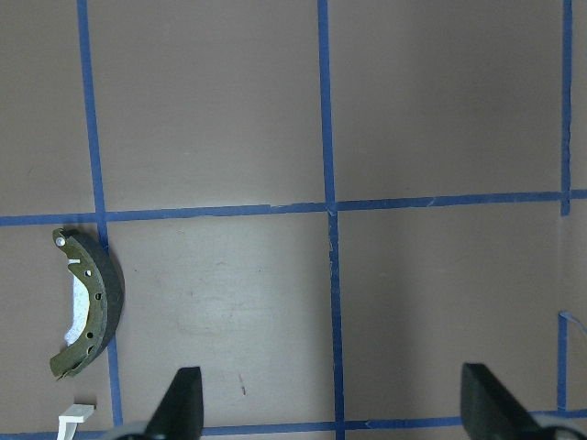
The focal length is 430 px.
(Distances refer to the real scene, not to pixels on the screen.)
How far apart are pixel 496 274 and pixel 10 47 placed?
0.551 meters

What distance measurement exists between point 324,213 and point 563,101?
0.267 meters

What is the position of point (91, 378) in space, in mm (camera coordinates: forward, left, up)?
(459, 221, -169)

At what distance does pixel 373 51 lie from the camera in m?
0.426

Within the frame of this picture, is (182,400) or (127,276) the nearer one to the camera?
(182,400)

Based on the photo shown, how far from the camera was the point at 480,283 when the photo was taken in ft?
1.467

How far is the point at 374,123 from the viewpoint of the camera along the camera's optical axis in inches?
17.03

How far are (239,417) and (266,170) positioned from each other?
270mm

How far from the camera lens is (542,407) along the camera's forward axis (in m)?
0.460

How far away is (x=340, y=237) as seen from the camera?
44.4 cm

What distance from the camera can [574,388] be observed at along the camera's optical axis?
1.501ft

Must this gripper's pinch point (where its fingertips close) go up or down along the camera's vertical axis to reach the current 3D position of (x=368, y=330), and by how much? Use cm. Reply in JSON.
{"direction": "down", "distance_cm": 5.8}

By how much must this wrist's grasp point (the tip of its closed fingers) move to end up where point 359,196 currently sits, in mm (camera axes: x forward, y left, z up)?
(279, -54, 83)

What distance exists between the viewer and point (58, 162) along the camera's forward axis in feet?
1.438

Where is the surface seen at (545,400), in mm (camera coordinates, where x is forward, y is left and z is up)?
(459, -270, -194)

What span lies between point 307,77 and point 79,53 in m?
0.232

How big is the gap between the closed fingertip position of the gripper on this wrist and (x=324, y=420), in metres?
0.342

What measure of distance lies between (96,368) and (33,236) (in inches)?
6.17

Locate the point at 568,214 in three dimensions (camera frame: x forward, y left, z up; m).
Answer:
(0.440, -0.282, 0.008)

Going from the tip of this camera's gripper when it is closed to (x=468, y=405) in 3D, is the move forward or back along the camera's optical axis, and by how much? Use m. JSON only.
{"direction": "back", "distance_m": 0.020}

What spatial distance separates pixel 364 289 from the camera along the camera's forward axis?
449mm

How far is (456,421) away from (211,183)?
367mm

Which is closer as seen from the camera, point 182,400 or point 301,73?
point 182,400

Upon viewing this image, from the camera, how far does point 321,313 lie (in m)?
0.452
